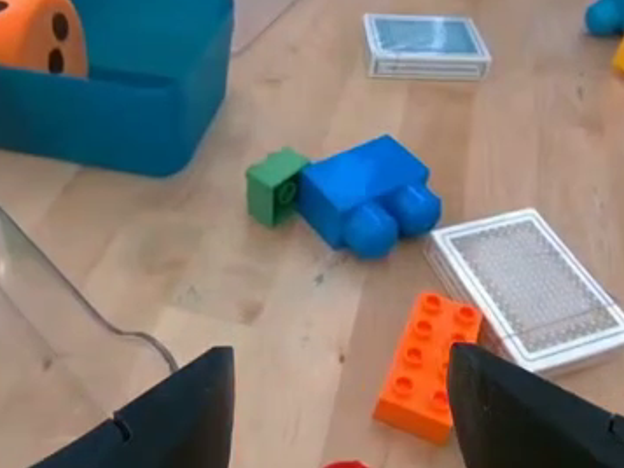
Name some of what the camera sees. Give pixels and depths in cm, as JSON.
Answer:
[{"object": "orange brick", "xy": [425, 360], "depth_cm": 24.8}]

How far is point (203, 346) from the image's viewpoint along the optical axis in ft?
0.878

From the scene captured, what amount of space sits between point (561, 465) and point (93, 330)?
24.4cm

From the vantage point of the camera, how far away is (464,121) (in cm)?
41.1

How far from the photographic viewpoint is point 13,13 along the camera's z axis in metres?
0.315

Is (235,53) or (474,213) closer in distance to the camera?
(474,213)

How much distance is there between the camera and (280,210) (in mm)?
323

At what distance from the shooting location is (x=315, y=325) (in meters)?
0.281

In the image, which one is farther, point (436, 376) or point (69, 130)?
point (69, 130)

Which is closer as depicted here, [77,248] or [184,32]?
[77,248]

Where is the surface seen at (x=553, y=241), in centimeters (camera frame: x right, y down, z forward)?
(12.8, 0.5, 30.6)

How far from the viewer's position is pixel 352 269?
30.8 centimetres

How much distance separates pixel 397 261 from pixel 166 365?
0.135m

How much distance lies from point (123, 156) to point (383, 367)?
0.645ft

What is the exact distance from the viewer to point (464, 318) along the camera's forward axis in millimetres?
262

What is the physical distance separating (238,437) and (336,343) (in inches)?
2.62

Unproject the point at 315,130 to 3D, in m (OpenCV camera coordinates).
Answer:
(0.002, -0.071, 0.394)

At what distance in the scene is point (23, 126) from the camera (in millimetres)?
334
